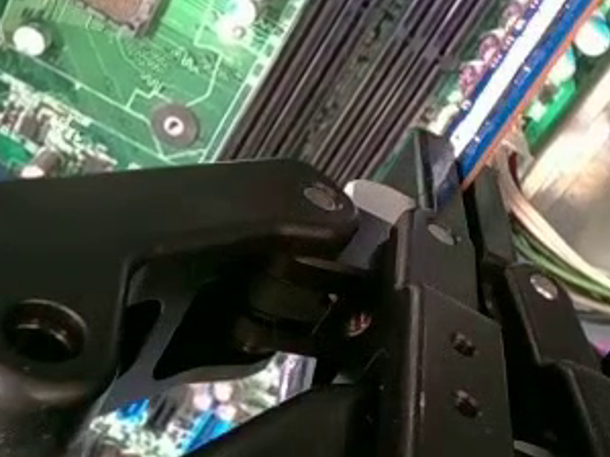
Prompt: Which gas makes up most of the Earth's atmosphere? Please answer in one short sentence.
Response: Nitrogen makes up most of the Earth's atmosphere.

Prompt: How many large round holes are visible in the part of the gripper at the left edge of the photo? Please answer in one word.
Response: One

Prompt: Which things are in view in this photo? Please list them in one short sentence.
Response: The view contains a gripper, a circuit board with long slots and small components, some thin cables and a shiny metallic object.

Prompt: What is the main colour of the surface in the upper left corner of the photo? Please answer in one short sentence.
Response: The surface in the upper left corner is mainly green.

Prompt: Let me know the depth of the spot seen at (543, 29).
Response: ~171 mm

